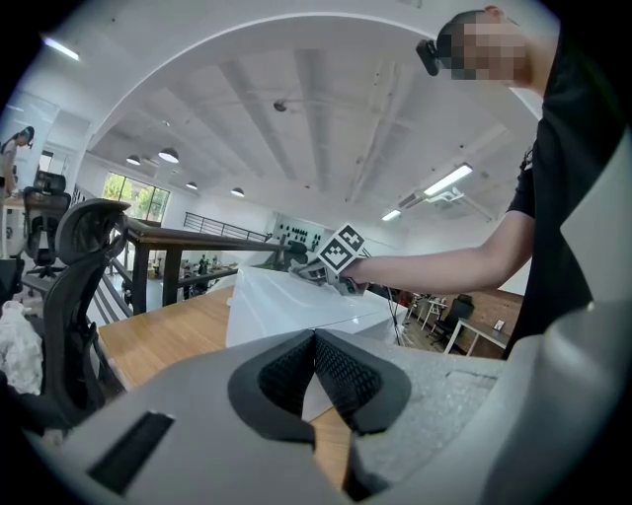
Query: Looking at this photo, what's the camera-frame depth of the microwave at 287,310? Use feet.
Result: 0.7
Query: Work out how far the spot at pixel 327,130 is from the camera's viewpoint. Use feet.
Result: 9.1
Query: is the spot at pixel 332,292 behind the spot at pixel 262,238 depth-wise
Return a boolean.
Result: false
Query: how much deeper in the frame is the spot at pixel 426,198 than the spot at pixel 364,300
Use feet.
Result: 7.4
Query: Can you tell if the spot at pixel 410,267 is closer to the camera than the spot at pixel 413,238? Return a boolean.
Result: true
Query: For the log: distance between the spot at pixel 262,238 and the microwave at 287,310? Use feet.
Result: 22.5
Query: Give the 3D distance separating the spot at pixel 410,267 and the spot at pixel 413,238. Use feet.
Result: 19.4
